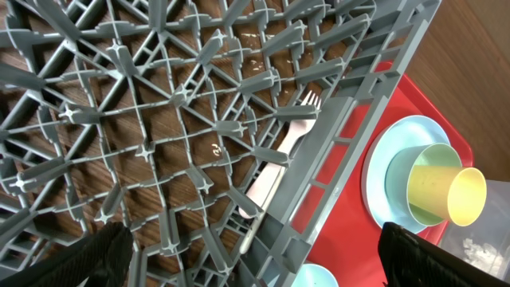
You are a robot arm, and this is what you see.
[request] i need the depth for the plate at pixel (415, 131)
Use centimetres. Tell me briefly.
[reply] The plate at pixel (415, 131) sits 39.9 centimetres from the camera.
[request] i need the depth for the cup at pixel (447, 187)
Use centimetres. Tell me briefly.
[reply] The cup at pixel (447, 187) sits 31.2 centimetres from the camera.
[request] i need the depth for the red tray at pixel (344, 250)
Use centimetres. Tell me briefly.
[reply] The red tray at pixel (344, 250) sits 37.5 centimetres from the camera.
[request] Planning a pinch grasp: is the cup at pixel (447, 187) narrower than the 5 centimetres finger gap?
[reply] no
